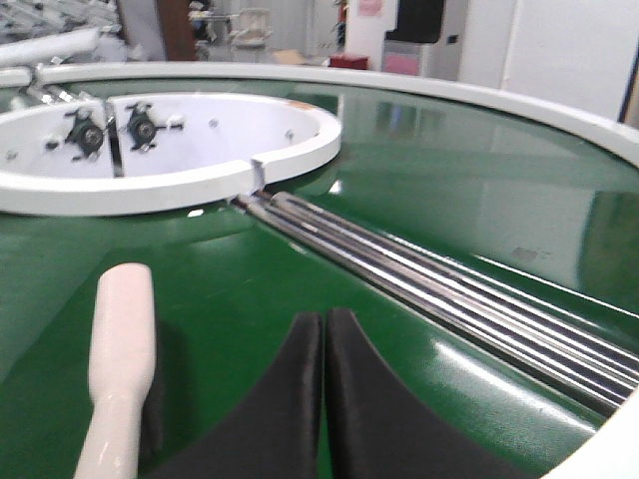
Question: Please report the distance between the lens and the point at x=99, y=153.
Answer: 102.8 cm.

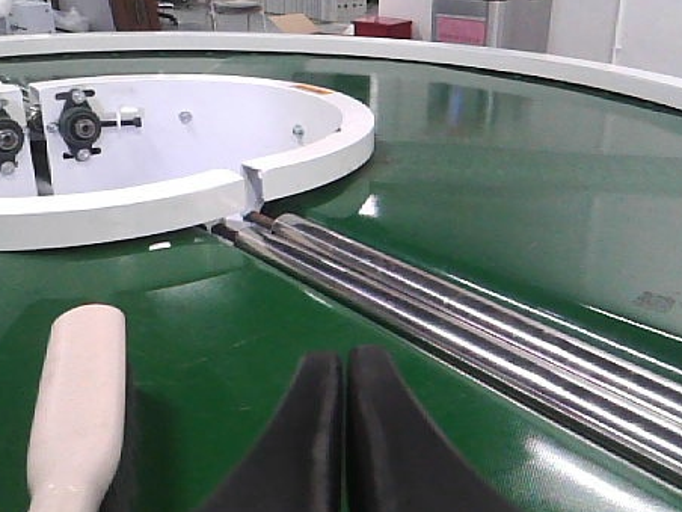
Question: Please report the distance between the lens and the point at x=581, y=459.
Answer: 38.1 cm.

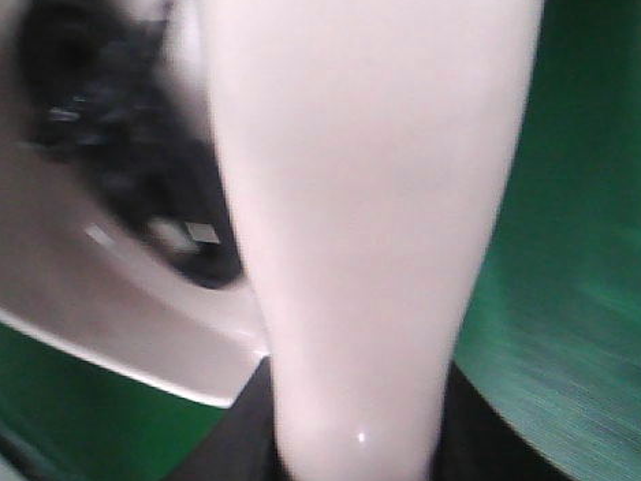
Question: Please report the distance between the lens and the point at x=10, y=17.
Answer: 21.9 cm.

